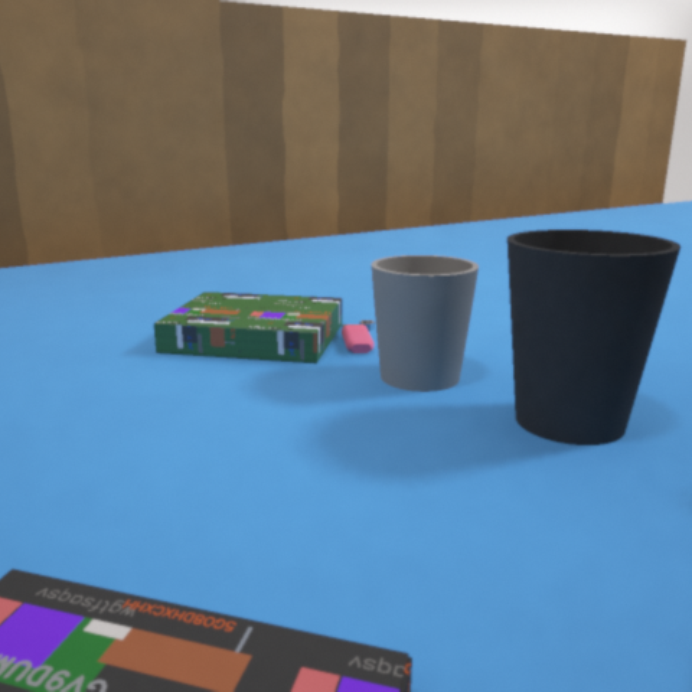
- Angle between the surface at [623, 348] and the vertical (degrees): 7
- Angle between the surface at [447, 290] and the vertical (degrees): 5
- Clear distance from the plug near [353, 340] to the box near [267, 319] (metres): 0.004
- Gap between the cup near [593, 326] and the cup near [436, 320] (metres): 0.027
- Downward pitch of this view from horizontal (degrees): 18
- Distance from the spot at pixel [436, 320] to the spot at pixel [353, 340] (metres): 0.085
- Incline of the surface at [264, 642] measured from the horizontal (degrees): 0
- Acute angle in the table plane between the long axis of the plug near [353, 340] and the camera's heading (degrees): 6
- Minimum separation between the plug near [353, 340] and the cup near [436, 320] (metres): 0.024
